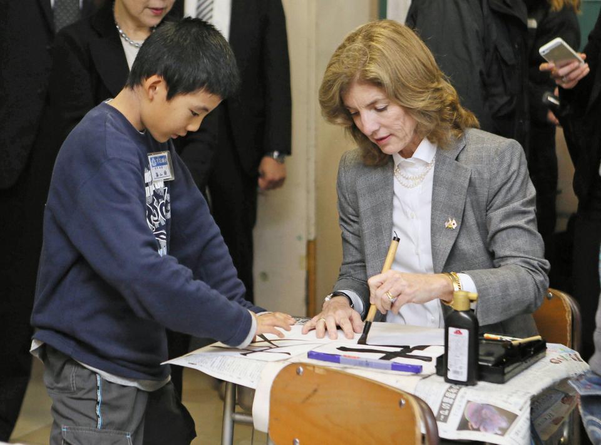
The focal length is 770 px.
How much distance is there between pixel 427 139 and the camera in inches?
87.2

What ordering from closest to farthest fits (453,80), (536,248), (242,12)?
1. (536,248)
2. (453,80)
3. (242,12)

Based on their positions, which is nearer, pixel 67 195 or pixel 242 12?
pixel 67 195

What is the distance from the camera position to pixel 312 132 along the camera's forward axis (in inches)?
156

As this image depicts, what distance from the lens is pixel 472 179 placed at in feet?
6.99

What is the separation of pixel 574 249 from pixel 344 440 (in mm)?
1689

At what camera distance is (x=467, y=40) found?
2.82m

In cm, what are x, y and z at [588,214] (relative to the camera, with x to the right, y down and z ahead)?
(101, -3, 269)

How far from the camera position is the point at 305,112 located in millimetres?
3918

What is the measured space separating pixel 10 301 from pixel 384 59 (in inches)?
80.0

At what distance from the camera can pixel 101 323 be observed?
1741mm

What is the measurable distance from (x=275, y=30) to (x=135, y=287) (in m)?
2.12

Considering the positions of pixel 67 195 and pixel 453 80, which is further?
pixel 453 80

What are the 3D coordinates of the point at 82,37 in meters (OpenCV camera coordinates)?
(-0.81, -0.69, 2.88)

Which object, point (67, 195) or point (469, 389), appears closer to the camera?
point (469, 389)

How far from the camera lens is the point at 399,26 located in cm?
218

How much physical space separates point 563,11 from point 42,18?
213 cm

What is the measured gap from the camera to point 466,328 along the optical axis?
145 cm

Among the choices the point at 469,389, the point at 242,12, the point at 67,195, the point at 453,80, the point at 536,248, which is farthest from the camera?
the point at 242,12

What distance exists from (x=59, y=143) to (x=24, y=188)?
0.24m

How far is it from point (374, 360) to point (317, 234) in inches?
99.7

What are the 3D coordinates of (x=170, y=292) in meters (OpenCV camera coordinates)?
(-0.28, 0.15, 1.64)

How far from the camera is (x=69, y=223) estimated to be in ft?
5.57
